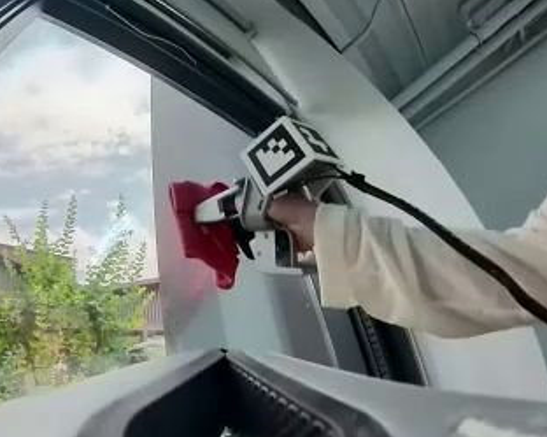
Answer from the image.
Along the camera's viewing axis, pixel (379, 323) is 499 mm out.
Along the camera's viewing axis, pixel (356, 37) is 1494 mm out.
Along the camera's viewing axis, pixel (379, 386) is 76 mm out.
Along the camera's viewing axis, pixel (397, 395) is 70 mm out.
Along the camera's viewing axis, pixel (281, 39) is 958 mm out.
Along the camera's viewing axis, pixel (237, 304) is 750 mm out.
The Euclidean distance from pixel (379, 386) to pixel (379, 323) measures 483 mm.
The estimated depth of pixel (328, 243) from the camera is 264 mm.
